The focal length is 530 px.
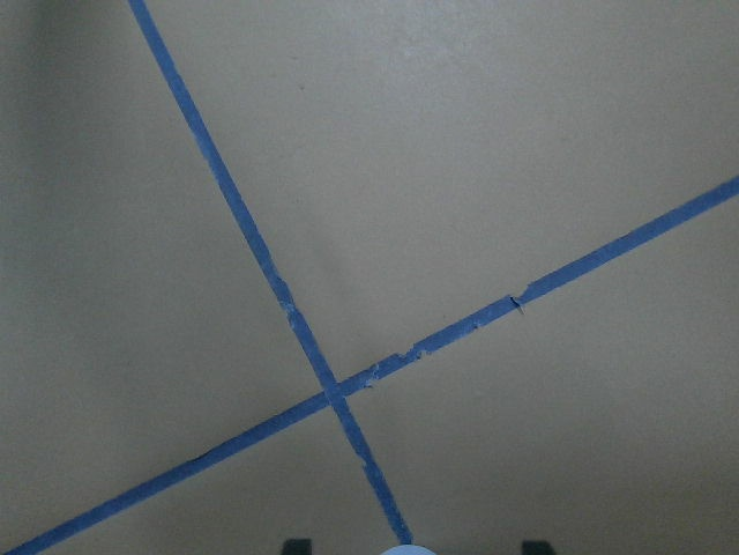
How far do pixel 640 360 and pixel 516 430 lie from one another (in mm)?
85

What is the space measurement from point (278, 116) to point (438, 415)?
8.61 inches

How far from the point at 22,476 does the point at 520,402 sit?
330 mm

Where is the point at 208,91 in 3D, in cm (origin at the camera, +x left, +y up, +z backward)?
(10.9, 12.4, -36.0)

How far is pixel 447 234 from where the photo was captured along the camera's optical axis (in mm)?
337

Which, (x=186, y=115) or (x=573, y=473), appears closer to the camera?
(x=573, y=473)

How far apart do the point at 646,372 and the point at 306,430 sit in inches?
8.27

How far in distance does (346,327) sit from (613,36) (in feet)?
0.816

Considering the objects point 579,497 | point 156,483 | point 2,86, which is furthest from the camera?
point 2,86

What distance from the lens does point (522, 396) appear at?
1.069 feet

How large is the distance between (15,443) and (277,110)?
0.283 meters

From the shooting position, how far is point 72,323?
1.175ft

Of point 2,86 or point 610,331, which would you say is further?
point 2,86

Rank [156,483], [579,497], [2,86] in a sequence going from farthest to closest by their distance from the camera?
1. [2,86]
2. [156,483]
3. [579,497]

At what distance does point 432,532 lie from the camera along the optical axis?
1.068 feet

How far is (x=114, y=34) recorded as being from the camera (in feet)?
1.212

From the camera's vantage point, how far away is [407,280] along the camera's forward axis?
1.107ft

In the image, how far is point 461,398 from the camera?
0.329 metres

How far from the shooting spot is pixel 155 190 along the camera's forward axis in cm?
35.9

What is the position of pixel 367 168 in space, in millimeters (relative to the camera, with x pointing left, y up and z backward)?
(2, 69, -345)

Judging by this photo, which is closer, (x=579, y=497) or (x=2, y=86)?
(x=579, y=497)

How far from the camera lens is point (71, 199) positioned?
0.364 meters

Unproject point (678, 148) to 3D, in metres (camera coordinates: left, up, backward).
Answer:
(-0.188, 0.078, -0.327)
